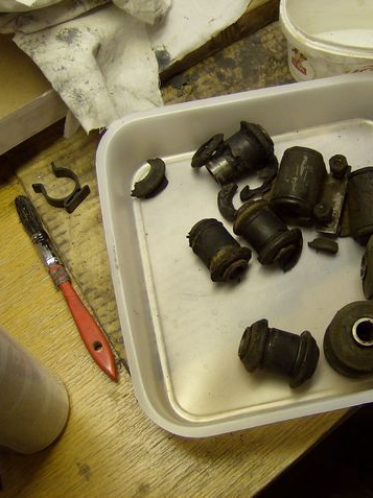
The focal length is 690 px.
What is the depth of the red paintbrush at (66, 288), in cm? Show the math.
Opposite edges: (15, 197), (117, 380)
Actual size across the line of sight ≈ 17.9 cm
Apparent size = √((117 − 15)² + (380 − 197)²) = 210 px
Distance from the camera = focal length × actual size / apparent size = 690 × 17.9 / 210 = 58.8 cm
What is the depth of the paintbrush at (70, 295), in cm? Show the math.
Opposite edges: (15, 196), (116, 380)
Actual size across the line of sight ≈ 17.9 cm
Apparent size = √((116 − 15)² + (380 − 196)²) = 210 px
Distance from the camera = focal length × actual size / apparent size = 690 × 17.9 / 210 = 58.8 cm
